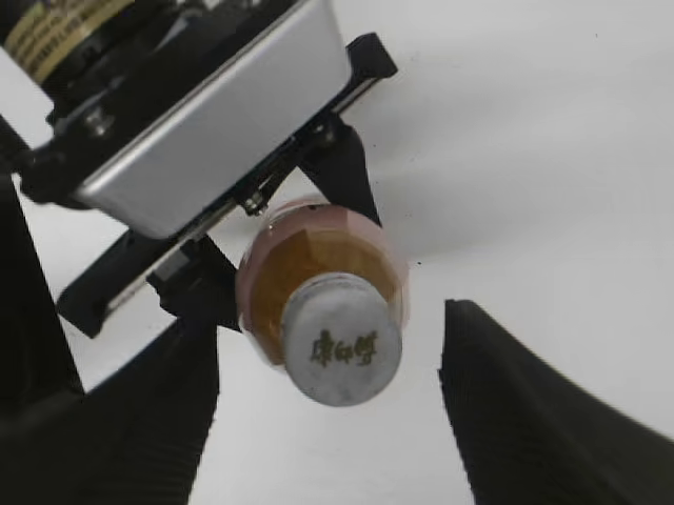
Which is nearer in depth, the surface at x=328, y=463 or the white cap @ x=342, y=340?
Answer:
The white cap @ x=342, y=340.
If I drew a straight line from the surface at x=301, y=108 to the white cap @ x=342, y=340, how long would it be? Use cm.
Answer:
4.6 centimeters.
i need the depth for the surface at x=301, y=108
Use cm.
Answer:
10.1 centimeters.
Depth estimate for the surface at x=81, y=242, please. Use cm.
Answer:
31.3 centimeters.
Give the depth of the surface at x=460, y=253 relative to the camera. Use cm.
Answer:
32.5 centimeters.
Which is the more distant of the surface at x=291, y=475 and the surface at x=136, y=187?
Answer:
The surface at x=291, y=475.
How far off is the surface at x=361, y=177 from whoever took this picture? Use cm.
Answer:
17.1 centimeters.
